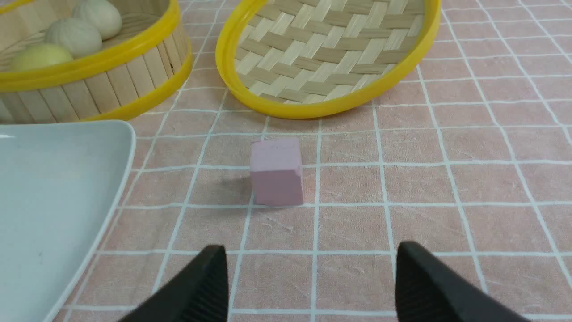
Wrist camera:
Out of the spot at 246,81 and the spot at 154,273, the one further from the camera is the spot at 246,81.
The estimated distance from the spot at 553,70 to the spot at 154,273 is 38.4 centimetres.
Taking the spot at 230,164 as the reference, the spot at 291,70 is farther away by 8.0 centimetres.
